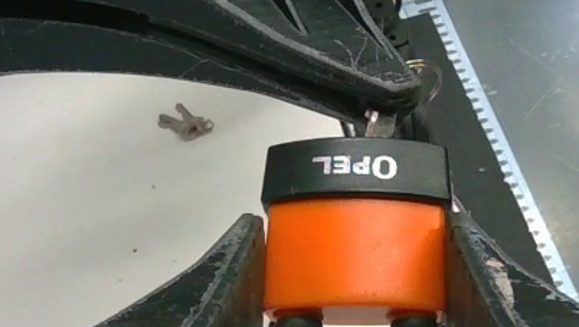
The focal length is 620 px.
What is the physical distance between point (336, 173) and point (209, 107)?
1.419 feet

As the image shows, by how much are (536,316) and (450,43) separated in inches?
20.46

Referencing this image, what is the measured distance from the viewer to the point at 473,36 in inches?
22.52

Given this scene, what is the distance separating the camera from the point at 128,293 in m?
0.504

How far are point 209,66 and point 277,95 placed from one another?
0.021m

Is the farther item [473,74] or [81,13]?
[473,74]

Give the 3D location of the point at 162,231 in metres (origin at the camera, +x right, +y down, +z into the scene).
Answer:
(-0.101, 0.055, 0.524)

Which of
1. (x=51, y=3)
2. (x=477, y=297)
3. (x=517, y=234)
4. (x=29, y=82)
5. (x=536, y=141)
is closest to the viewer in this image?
(x=477, y=297)

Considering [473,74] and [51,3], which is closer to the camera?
[51,3]

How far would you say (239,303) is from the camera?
11.0 centimetres

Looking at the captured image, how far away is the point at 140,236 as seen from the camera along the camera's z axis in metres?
0.523

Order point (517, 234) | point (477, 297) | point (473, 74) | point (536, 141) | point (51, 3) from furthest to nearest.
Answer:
point (473, 74) → point (536, 141) → point (517, 234) → point (51, 3) → point (477, 297)

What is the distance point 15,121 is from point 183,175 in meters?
0.166

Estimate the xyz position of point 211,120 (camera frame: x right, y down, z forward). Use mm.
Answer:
(-67, -38, 561)

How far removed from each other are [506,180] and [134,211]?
1.018ft

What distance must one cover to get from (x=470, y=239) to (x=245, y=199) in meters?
0.414

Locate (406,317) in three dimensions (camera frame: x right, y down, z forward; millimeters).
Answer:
(26, 34, 137)

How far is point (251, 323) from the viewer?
12.1cm

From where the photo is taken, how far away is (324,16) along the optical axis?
7.41 inches

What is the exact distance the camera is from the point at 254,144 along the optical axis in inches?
21.58

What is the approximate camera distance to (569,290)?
463mm

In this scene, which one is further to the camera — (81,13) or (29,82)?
(29,82)

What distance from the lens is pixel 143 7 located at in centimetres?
17.6
